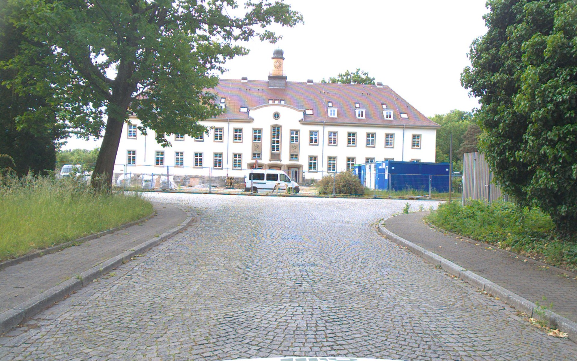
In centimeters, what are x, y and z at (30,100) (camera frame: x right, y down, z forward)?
(-1185, -329, 2189)

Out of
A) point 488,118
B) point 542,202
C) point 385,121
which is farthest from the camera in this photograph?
point 385,121

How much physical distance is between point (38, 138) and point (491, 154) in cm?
1949

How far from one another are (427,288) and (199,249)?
507 cm

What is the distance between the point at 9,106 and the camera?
21154 mm

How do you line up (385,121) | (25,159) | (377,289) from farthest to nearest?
(385,121) → (25,159) → (377,289)

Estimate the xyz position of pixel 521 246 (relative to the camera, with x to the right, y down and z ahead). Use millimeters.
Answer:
(4787, 1379, 10178)

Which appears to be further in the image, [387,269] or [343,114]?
[343,114]

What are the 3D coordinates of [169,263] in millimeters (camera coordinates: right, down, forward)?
(-2177, 1447, 8521)

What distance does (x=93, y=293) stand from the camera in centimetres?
647

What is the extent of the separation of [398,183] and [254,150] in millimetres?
34424

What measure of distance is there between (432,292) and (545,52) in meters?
4.86

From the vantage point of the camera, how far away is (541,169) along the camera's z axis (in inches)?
366

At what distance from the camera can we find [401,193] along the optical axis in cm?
4335

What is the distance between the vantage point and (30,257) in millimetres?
8053

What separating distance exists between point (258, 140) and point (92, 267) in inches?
2674

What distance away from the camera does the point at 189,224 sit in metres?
15.7

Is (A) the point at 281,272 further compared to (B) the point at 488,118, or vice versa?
(B) the point at 488,118

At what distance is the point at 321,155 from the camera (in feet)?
248

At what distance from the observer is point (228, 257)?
30.2ft

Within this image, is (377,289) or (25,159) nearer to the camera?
(377,289)

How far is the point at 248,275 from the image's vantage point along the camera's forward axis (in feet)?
24.4

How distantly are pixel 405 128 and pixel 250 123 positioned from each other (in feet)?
79.5
